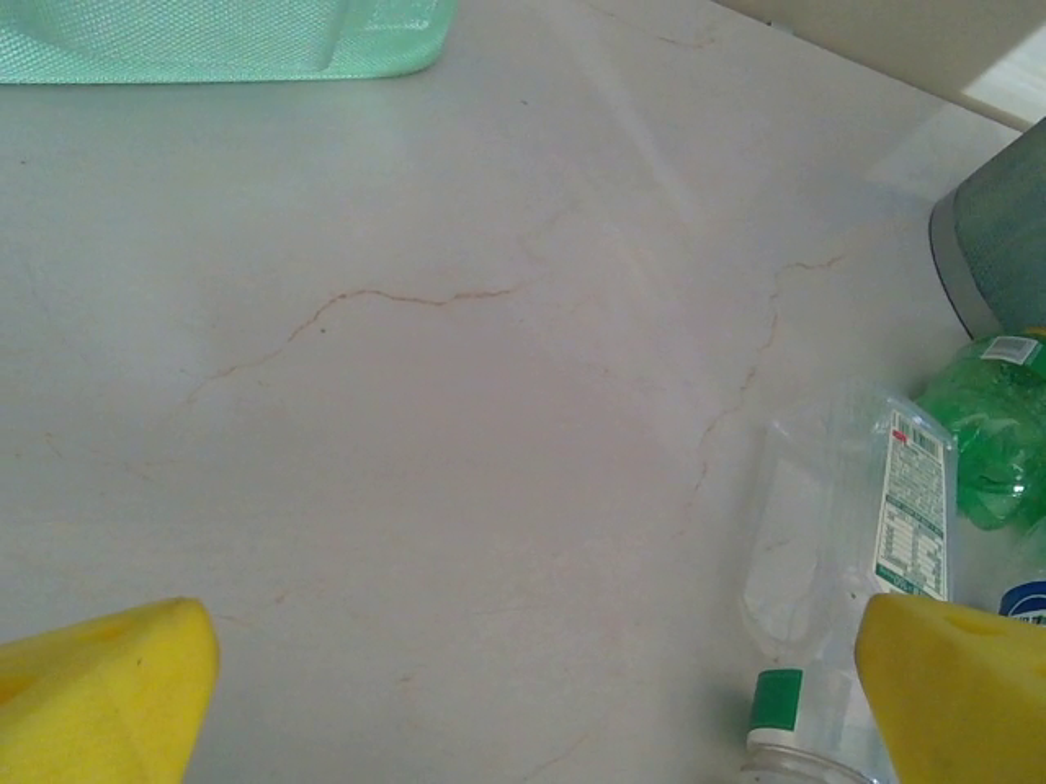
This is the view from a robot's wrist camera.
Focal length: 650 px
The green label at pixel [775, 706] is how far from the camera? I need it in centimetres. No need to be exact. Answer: 20 centimetres.
